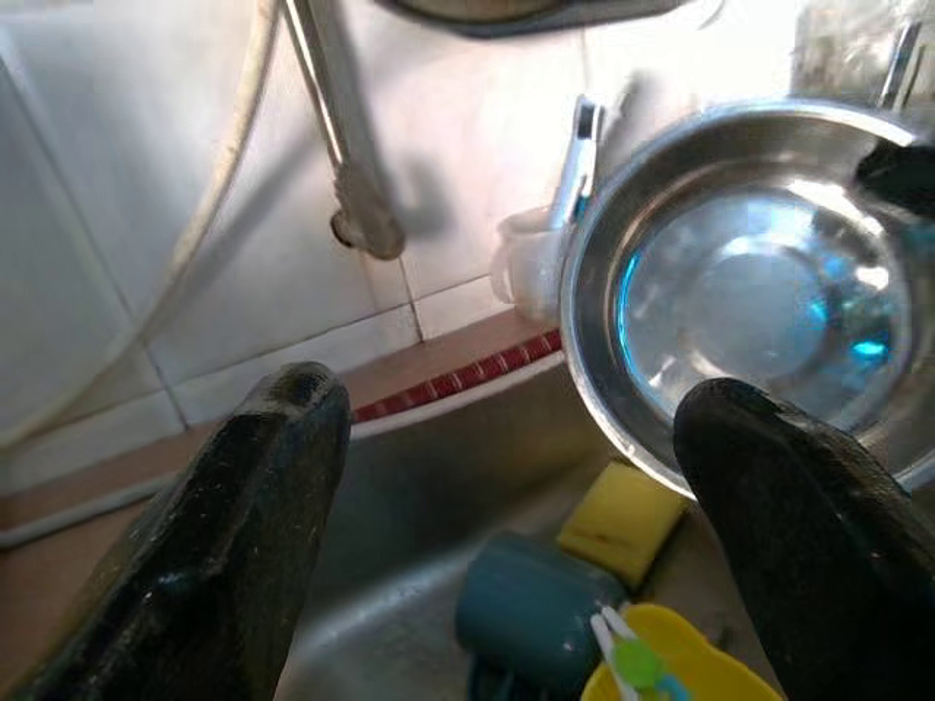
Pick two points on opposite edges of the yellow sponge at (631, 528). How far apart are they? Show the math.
Real span ≈ 6.7 cm
Endpoints: (583, 498), (661, 547)
Apparent span = √((661 - 583)² + (547 - 498)²) = 92 px
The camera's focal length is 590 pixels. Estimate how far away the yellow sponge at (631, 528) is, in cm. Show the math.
Depth = focal length × real span / apparent span = 590 × 6.7 / 92 = 43.0 cm
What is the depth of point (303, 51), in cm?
35.2
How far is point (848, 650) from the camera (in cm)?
6.3
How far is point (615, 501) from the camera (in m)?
0.459
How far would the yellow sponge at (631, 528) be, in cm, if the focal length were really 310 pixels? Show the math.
Depth = focal length × real span / apparent span = 310 × 6.7 / 92 = 22.6 cm
